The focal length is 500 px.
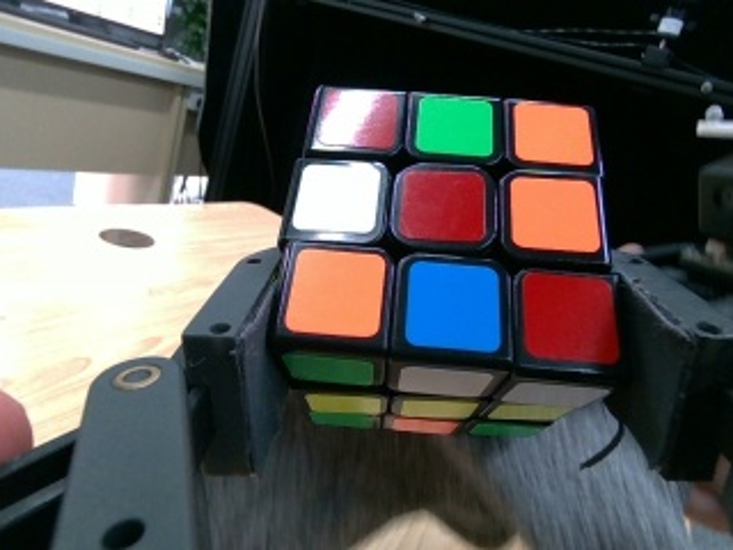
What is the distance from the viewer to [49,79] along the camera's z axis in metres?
1.460

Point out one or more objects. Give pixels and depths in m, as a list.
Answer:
- cube (452, 280): 0.092 m

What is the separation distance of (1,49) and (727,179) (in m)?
1.690

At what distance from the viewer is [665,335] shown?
7.7cm

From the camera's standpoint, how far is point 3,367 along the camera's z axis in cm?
28.0

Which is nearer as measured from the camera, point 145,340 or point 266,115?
point 145,340

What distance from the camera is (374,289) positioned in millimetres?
92

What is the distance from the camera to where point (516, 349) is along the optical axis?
87 mm

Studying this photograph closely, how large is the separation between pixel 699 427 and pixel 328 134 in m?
0.092

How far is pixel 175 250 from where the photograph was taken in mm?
492

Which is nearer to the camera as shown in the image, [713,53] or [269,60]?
[713,53]

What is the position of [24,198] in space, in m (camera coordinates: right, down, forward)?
(-1.045, -0.235, 1.552)

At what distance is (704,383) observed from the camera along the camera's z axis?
7.1 cm

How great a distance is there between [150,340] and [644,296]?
1.073 ft

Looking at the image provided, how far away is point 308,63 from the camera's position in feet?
5.027

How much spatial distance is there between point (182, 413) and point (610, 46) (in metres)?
1.336

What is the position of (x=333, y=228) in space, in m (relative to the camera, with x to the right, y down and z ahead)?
(-0.006, -0.009, 0.099)

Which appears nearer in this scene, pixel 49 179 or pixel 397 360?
pixel 397 360
